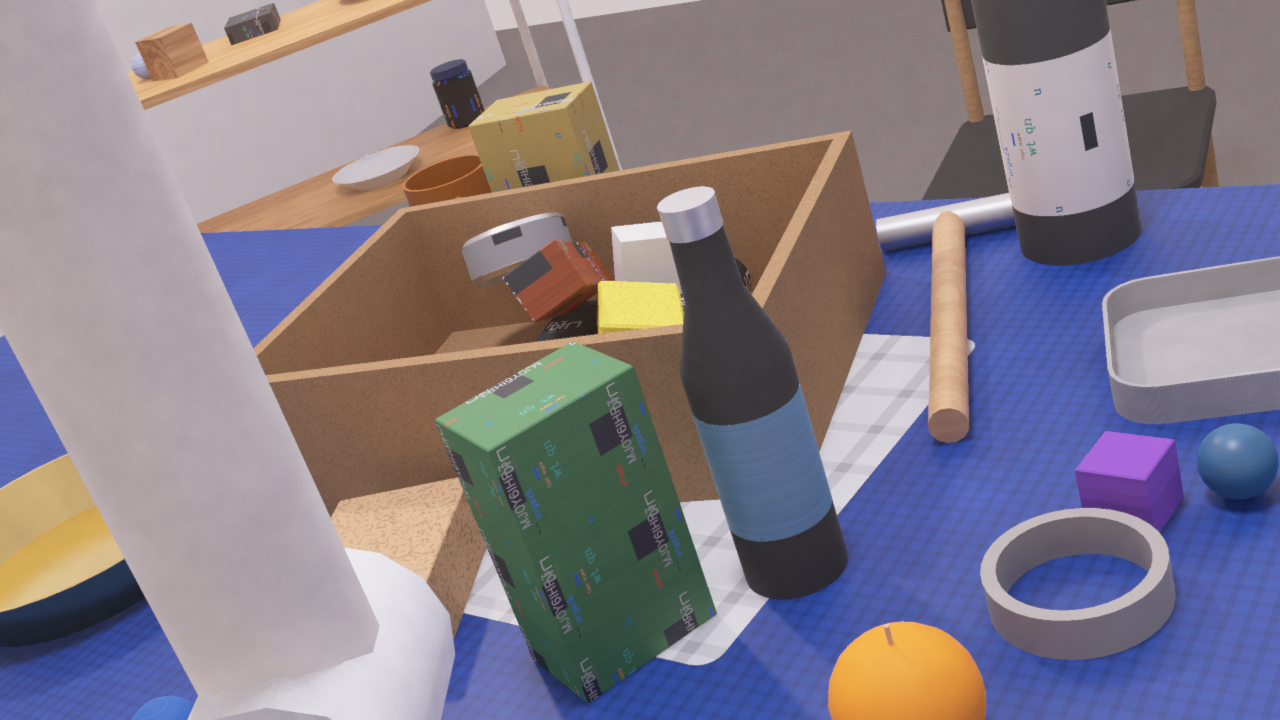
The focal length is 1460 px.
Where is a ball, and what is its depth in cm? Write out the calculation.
Position in the image: (1237, 461)
Endpoints: (1238, 424), (1238, 499)
Apparent span = 499 - 424 = 75 px
True span ≈ 3.9 cm
Depth = focal length * true span / apparent span = 1460 * 3.9 / 75 = 75.9 cm
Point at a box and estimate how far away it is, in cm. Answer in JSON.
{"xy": [556, 279], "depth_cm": 96.2}
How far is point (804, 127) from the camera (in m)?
4.361
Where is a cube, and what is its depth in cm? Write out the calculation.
Position in the image: (1132, 477)
Endpoints: (1083, 459), (1182, 491)
Apparent span = sqrt((1182 - 1083)^2 + (491 - 459)^2) = 104 px
True span ≈ 5.6 cm
Depth = focal length * true span / apparent span = 1460 * 5.6 / 104 = 78.6 cm
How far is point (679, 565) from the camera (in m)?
0.793
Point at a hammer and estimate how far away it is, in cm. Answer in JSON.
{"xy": [947, 297], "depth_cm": 101.8}
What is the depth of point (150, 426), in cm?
43.6
